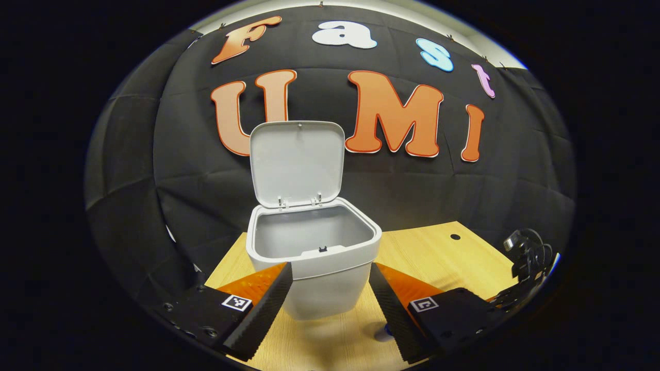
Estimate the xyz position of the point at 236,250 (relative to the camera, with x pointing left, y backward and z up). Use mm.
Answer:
(401, -586, -287)

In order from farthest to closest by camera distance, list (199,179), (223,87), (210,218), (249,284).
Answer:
(210,218) → (199,179) → (223,87) → (249,284)

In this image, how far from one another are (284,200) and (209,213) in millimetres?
469

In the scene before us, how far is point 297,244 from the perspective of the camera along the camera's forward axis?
1.402 feet

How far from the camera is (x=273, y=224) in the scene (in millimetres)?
373

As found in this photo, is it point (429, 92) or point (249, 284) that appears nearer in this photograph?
point (249, 284)

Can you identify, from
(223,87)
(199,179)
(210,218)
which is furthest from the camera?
(210,218)

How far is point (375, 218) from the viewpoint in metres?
0.660

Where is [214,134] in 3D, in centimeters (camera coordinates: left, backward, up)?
(41.8, -45.7, 23.5)

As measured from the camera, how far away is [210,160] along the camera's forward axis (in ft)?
1.601

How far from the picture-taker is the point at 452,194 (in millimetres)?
636

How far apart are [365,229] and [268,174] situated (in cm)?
23.6

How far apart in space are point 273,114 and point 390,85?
394mm

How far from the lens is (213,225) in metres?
0.606

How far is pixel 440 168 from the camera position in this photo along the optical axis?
1.868 feet

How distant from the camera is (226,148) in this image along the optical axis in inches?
19.18

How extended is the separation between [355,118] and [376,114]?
7.1 centimetres

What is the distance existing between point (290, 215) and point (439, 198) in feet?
2.134

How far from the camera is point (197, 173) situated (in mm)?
487

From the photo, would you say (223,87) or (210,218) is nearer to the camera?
(223,87)

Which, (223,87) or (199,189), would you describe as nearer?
(223,87)

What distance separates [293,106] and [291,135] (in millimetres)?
201

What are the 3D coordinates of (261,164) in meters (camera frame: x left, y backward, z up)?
(0.143, -0.322, 0.065)
